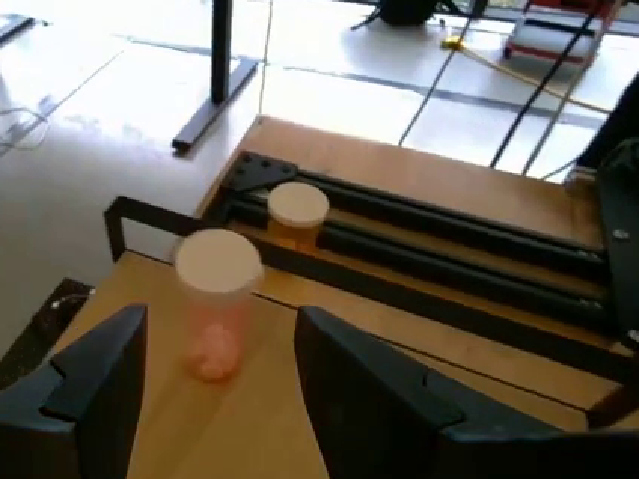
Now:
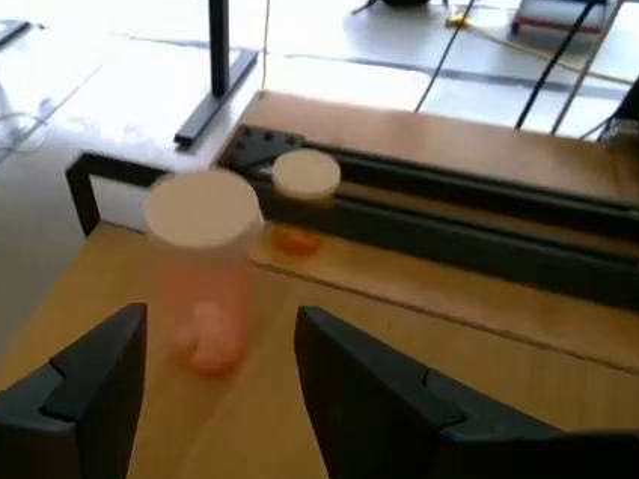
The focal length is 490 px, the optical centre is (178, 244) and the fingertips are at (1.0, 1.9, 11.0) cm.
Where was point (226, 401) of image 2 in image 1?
[226, 406]
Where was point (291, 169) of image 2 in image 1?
[285, 201]
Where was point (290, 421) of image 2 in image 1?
[284, 426]
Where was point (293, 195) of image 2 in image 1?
[285, 222]
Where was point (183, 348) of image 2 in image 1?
[191, 360]
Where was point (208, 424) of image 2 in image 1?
[211, 422]
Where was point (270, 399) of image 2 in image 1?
[261, 405]
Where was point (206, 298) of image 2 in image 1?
[215, 322]
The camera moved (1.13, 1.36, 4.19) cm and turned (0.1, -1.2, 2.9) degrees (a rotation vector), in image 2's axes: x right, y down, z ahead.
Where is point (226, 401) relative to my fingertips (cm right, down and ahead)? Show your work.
Same point in image 1: (226, 406)
Lens distortion: small
Corrected for the turn = (226, 406) rotated by (-0.1, 1.2, -2.9) degrees = (245, 404)
Parallax in x = 245 - 226 = 19 px
Pixels from centre = 245 - 178 = 67 px
Depth = (focal length × move right - pixels from centre × move ahead) / parallax = (490 × 1.13 - 67 × 4.19) / 19 = (553.7 - 280.73) / 19 = 272.97 / 19 = 14.4 cm
Right of the camera = (x - centre x) × depth / focal length = (226 - 178) × 14.4 / 490 = 1.4 cm
Down from the camera = (y - centre y) × depth / focal length = (401 - 244) × 14.4 / 490 = 4.6 cm
From the fingertips = (right, down, depth) - fingertips = (1.4, 4.6, 14.4) - (1.0, 1.9, 11.0) = (0.4, 2.7, 3.4) cm
Is that point where the fingertips would close? no
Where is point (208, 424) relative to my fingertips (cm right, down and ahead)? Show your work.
Same point in image 1: (211, 422)
Lens distortion: small
Corrected for the turn = (211, 422) rotated by (-0.1, 1.2, -2.9) degrees = (230, 421)
Parallax in x = 230 - 208 = 22 px
Pixels from centre = 230 - 178 = 52 px
Depth = (focal length × move right - pixels from centre × move ahead) / parallax = (490 × 1.13 - 52 × 4.19) / 22 = (553.7 - 217.88) / 22 = 335.82 / 22 = 15.3 cm
Right of the camera = (x - centre x) × depth / focal length = (208 - 178) × 15.3 / 490 = 0.9 cm
Down from the camera = (y - centre y) × depth / focal length = (424 - 244) × 15.3 / 490 = 5.6 cm
From the fingertips = (right, down, depth) - fingertips = (0.9, 5.6, 15.3) - (1.0, 1.9, 11.0) = (-0.1, 3.7, 4.3) cm
Is that point where the fingertips would close? no
